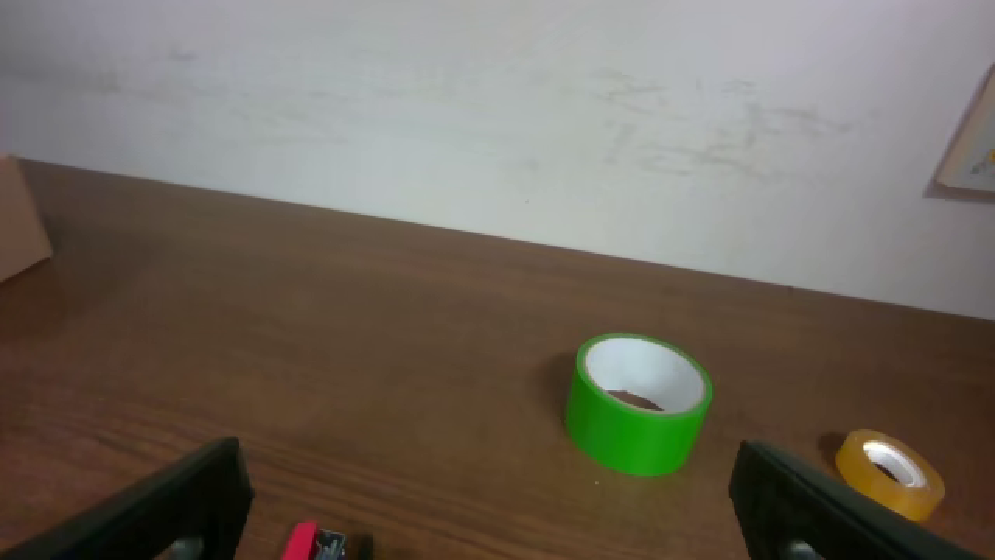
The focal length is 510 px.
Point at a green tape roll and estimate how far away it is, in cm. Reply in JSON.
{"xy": [638, 437], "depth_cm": 30.7}
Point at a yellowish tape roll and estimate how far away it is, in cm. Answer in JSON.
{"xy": [910, 490], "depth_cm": 30.7}
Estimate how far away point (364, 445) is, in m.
0.325
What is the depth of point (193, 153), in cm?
68.8
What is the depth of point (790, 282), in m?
0.602
